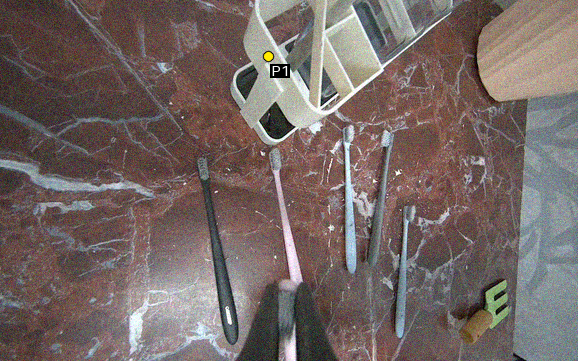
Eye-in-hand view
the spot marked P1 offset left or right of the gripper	Left by 12 millimeters
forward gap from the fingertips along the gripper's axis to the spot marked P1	88 millimeters
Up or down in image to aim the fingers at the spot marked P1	Up
